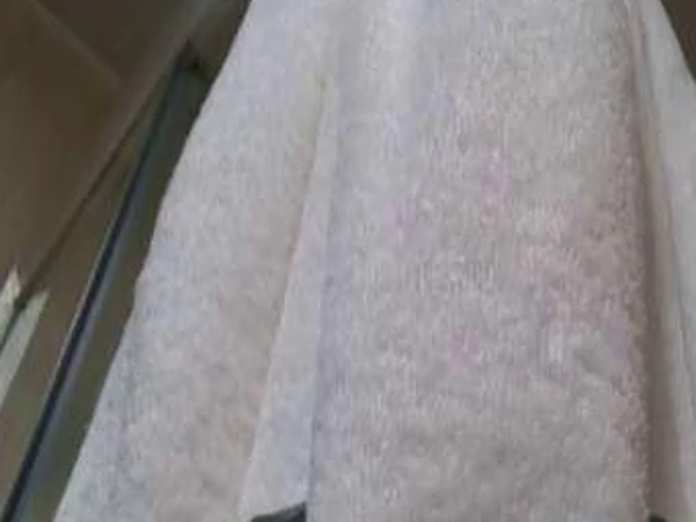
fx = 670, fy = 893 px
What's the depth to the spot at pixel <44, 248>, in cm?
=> 78 centimeters
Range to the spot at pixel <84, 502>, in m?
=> 0.24 meters
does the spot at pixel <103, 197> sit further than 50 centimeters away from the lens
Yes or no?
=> yes
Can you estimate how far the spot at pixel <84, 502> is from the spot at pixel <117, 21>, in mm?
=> 898 millimeters
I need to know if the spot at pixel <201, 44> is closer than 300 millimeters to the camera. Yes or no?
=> no
